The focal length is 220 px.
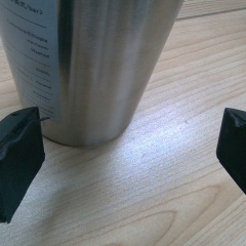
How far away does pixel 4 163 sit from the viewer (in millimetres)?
69

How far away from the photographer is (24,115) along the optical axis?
8.8cm

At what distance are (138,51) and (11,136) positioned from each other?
0.205 ft

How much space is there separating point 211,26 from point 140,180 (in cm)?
21.8

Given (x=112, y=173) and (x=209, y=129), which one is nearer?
(x=112, y=173)

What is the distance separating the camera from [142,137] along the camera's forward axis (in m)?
0.17

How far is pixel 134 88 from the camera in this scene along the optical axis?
12.3cm

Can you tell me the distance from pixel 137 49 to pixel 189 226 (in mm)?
112

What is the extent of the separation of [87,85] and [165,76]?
0.12 metres

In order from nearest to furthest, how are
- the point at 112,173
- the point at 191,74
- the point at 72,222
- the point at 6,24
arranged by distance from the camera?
1. the point at 6,24
2. the point at 72,222
3. the point at 112,173
4. the point at 191,74

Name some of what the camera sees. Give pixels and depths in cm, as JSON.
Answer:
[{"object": "tumbler", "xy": [105, 67], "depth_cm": 9.8}]

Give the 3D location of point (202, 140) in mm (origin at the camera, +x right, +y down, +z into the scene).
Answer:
(63, 14, 178)

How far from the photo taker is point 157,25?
0.09 m

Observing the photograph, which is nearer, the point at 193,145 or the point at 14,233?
the point at 14,233

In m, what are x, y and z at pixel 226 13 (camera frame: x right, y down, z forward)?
(0.135, -0.143, 0.293)

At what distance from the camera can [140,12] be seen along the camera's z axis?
0.265 ft

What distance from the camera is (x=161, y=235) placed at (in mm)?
135

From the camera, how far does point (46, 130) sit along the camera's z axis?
14.4 centimetres
